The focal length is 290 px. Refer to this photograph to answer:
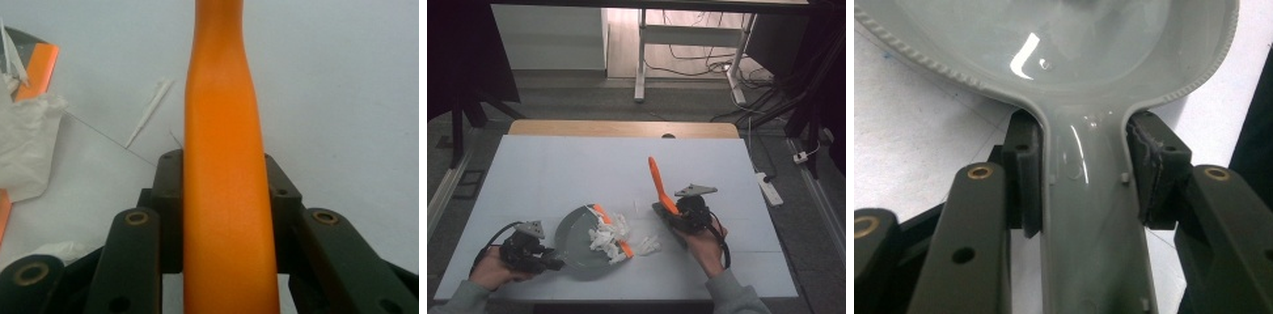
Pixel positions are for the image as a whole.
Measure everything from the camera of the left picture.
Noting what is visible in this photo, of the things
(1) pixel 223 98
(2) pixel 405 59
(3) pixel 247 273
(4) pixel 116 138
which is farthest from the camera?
(2) pixel 405 59

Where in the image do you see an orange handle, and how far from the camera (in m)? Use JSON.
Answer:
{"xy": [227, 162], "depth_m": 0.080}

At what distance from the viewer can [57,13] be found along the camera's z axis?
0.776 ft

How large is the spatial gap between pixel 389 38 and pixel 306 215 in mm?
200

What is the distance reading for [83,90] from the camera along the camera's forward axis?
197 mm

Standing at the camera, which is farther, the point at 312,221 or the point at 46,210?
the point at 46,210

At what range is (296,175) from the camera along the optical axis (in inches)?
6.51

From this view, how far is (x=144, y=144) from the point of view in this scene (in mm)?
176

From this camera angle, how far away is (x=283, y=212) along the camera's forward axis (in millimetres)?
80

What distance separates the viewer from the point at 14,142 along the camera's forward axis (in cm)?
15.8

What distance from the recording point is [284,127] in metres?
0.180

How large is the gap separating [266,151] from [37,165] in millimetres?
137

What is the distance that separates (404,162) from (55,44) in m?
0.256

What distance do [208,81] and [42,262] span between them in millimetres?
67

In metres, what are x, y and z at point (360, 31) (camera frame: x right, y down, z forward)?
(0.111, -0.092, 0.217)

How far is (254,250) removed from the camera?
2.75 inches

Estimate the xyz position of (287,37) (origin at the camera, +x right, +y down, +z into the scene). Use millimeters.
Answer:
(58, -90, 217)

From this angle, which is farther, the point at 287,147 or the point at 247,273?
the point at 287,147
